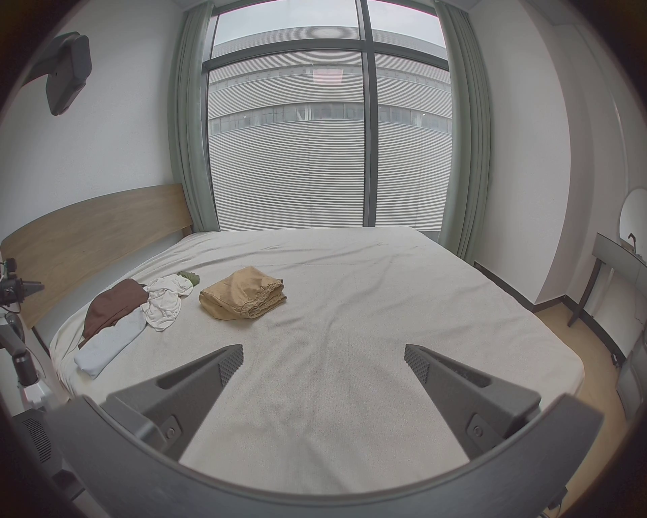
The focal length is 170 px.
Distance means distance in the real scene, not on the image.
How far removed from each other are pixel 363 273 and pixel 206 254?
0.869 meters

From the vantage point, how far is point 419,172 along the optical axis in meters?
1.245

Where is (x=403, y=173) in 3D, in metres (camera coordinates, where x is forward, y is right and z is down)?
(1.256, 0.656, -0.701)

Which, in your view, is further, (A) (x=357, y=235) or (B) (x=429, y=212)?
(B) (x=429, y=212)

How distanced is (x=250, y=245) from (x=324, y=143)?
3.255 feet

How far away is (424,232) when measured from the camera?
1.440 m

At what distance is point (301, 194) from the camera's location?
1.406 metres

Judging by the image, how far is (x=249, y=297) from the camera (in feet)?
1.671

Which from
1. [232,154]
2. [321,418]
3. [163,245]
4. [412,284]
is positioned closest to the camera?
[321,418]

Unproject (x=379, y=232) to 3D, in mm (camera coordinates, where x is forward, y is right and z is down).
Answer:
(1222, 406, -201)

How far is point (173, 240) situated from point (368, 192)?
1670 mm

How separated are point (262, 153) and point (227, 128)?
0.411 meters

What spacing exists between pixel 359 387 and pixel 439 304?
0.382m

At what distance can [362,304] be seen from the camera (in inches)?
20.35

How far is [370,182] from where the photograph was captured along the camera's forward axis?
1.273m

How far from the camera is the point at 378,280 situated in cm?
64.2

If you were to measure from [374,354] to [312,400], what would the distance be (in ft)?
0.544

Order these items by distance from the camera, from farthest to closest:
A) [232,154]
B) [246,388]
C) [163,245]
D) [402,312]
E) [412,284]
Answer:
[232,154] → [163,245] → [412,284] → [402,312] → [246,388]

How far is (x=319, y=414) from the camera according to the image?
0.796 feet

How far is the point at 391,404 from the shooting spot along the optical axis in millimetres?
247

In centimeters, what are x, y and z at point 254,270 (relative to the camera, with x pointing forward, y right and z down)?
(67.5, -27.5, 4.4)

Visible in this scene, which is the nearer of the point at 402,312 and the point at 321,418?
the point at 321,418

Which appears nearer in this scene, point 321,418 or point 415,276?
point 321,418
